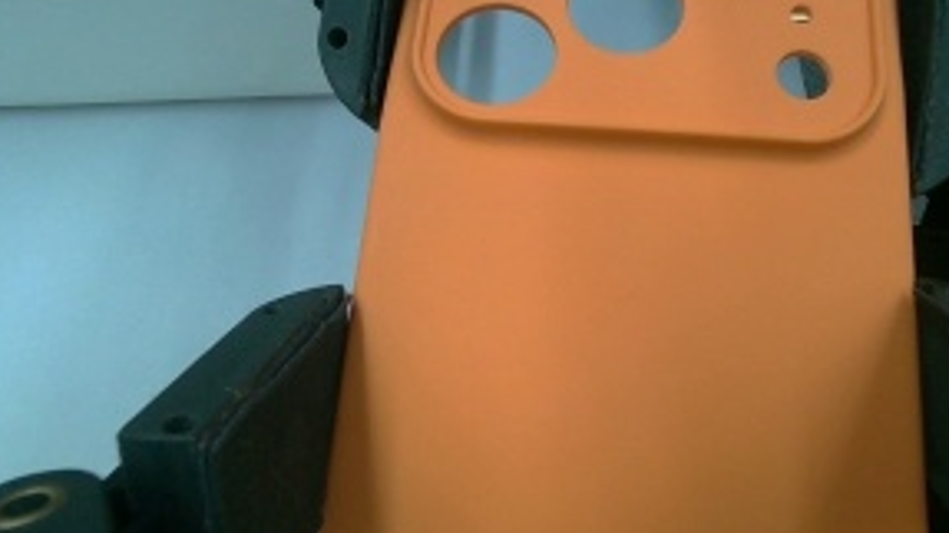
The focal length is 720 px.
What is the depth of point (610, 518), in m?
0.08
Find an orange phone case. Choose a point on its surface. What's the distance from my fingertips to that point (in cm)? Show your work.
Where the fingertips would meet: at (614, 329), depth ≈ 11.4 cm
Orange phone case: at (626, 504), depth ≈ 8.0 cm
Ahead = object depth − fingertip depth = 8.0 − 11.4 = -3.4 cm
Right of the fingertips ≈ -0.1 cm
Down from the fingertips ≈ 1.7 cm
Total distance = √(ahead² + right² + down²) = √((-3.4)² + (-0.1)² + 1.7²) = 3.8 cm
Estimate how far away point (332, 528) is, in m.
0.08
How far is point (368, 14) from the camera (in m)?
0.10
